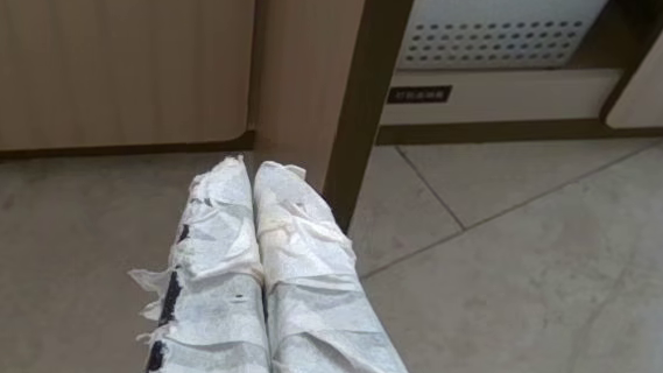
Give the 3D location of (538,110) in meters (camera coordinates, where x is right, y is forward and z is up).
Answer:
(0.240, 0.973, 0.090)

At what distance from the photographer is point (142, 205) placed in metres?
0.877

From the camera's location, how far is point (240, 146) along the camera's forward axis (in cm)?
93.8

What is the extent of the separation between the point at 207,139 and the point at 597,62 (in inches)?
18.21

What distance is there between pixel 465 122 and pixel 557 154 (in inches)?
5.33

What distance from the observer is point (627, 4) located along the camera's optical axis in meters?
0.979

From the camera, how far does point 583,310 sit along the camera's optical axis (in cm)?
87.9

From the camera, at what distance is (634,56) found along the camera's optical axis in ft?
3.003

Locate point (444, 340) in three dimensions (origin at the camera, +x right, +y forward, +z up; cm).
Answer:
(11.5, 83.1, -16.4)

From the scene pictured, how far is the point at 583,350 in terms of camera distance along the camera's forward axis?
0.848m

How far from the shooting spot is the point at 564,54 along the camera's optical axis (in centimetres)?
98.1

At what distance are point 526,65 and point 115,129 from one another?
0.508 m

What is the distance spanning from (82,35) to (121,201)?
223 mm

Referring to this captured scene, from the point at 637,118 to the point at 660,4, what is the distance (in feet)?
0.498

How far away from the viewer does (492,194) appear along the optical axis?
3.158 ft

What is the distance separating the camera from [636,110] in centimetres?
96.2

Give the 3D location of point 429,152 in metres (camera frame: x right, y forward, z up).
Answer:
(0.116, 0.991, 0.042)

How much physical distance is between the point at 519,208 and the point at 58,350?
56.0 centimetres
